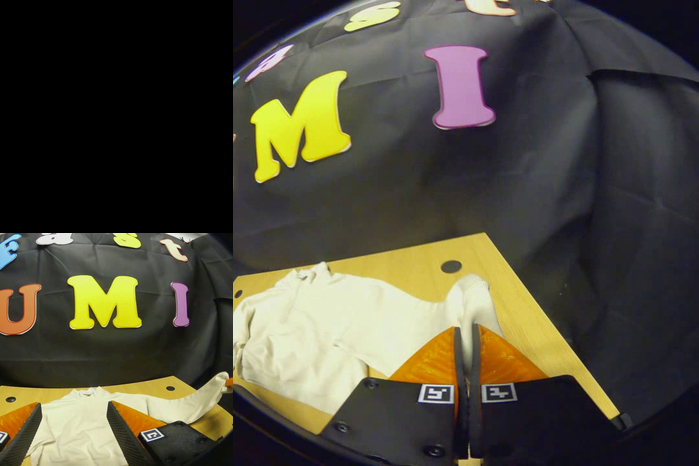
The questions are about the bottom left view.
The straight-line distance between the wooden worktop at [7, 394] and the spot at pixel [44, 303] is 22.1 inches.
In the real scene, the spot at pixel [69, 314] and the spot at pixel [144, 364] are separated by 18.8 inches, point to point.
The estimated depth of the wooden worktop at [7, 394] from the camera is 17.7 inches.
A straight line from the spot at pixel [60, 374] to the spot at pixel [110, 343] would be 11.9 inches long.
Measured point to point, the spot at pixel [80, 316] and the spot at pixel [19, 265] are 20.0 inches apart.
